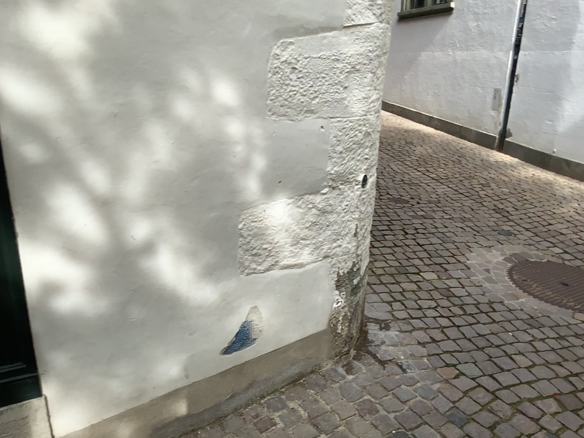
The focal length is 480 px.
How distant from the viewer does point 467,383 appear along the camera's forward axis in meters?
2.19

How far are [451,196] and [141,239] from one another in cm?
392

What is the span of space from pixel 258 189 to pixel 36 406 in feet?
3.26

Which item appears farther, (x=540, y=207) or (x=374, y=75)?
(x=540, y=207)

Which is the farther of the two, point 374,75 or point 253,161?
point 374,75

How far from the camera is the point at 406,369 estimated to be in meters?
2.27

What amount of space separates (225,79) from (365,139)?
2.29 feet

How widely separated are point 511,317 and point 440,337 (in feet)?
1.76

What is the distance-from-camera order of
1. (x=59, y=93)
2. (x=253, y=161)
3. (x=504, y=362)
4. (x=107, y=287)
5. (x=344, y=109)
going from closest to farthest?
(x=59, y=93) → (x=107, y=287) → (x=253, y=161) → (x=344, y=109) → (x=504, y=362)

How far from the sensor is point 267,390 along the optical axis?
2070mm

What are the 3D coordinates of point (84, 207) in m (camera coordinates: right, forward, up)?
(-0.60, 1.43, 0.03)

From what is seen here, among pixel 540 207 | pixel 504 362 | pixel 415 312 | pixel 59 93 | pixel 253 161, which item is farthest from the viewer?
pixel 540 207

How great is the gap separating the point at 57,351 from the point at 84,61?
0.87m

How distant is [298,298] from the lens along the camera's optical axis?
2.05 meters

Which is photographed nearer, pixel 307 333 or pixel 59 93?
pixel 59 93

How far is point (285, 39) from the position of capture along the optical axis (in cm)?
165

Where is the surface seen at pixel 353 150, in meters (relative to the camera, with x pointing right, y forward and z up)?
(0.27, 1.98, 0.28)

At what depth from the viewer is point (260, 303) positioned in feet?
6.34

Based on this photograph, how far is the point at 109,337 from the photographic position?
159 centimetres

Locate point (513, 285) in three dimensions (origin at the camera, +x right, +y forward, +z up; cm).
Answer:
(148, 316, -43)

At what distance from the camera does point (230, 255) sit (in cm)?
178

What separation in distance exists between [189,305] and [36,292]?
1.68ft

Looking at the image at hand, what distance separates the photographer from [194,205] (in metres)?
1.63
